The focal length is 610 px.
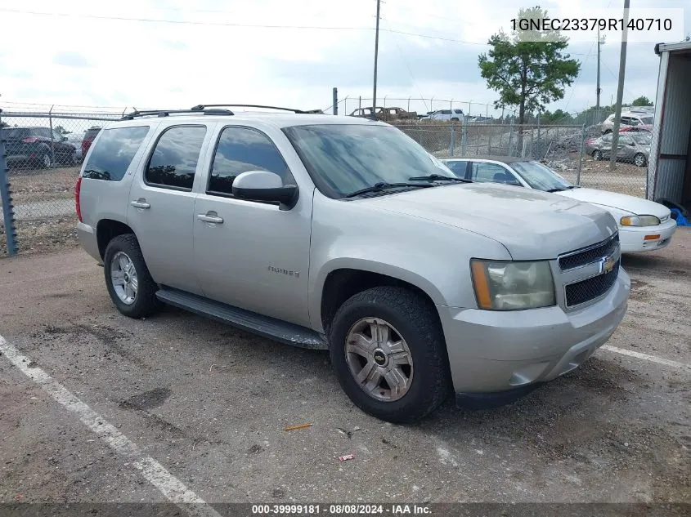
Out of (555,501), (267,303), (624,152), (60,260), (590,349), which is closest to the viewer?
(555,501)

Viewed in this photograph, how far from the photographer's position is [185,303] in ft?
16.4

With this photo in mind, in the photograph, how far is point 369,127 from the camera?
4.95 m

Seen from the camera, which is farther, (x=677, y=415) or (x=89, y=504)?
(x=677, y=415)

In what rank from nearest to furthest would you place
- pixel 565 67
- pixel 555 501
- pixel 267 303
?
pixel 555 501, pixel 267 303, pixel 565 67

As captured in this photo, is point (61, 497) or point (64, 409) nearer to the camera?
point (61, 497)

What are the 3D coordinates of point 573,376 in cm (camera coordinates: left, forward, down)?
(-167, 445, 87)

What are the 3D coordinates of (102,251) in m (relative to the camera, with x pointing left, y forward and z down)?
(2.41, 6.04, -0.07)

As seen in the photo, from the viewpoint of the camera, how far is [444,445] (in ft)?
11.6

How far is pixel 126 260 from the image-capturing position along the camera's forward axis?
572cm

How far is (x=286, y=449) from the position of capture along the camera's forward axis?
3.50 m

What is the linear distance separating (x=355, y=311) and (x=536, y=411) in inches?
54.5

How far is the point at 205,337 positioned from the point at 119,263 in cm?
123

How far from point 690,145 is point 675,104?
3.56 feet

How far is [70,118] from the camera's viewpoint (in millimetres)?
10562

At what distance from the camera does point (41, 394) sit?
425cm

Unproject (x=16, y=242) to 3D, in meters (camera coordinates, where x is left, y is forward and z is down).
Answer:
(4.95, 9.16, -0.23)

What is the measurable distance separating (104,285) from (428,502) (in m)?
5.44

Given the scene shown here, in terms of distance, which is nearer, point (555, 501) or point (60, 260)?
point (555, 501)

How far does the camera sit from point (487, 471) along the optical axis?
10.8ft

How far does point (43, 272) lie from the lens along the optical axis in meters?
7.99

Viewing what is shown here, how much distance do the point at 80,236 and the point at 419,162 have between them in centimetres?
359

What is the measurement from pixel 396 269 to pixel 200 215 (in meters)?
1.87
